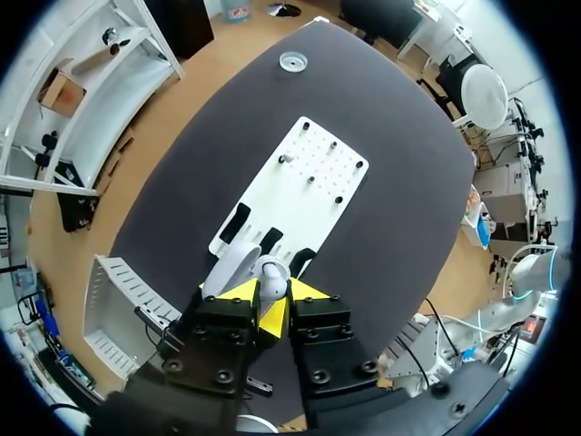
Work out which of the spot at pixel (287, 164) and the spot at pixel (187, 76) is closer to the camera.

The spot at pixel (287, 164).

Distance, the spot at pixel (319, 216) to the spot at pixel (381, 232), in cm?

13.8 centimetres.

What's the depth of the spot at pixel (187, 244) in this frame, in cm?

32.0 centimetres.

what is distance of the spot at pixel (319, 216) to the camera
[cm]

32.7 centimetres.

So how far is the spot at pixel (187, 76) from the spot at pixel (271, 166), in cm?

138.5 centimetres.

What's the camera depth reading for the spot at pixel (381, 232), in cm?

34.0 centimetres.

